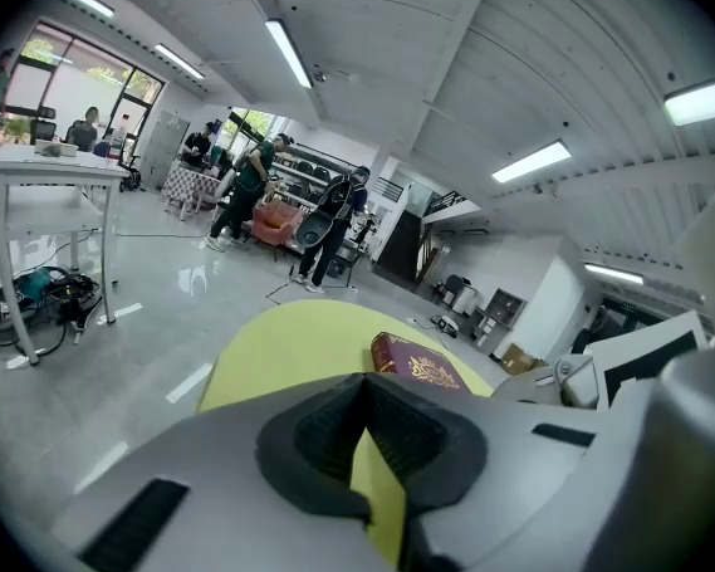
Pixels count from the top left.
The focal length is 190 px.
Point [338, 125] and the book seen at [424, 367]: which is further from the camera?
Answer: point [338, 125]
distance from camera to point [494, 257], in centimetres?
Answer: ~413.0 cm
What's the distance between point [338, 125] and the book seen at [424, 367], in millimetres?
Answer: ~4326 mm
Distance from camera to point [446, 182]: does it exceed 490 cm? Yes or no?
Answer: no
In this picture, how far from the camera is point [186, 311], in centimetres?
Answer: ~102.1 cm
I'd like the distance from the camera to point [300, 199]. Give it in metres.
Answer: ~3.023 m
